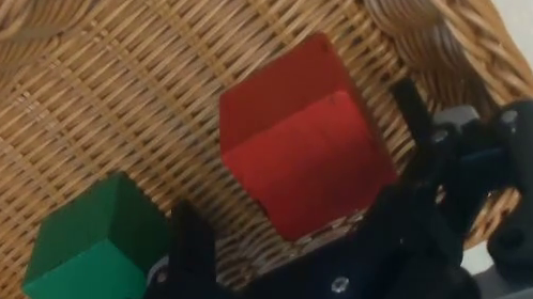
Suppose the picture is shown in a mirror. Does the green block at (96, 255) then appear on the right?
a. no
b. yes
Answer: b
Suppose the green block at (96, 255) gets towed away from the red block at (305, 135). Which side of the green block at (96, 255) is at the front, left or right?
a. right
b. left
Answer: b
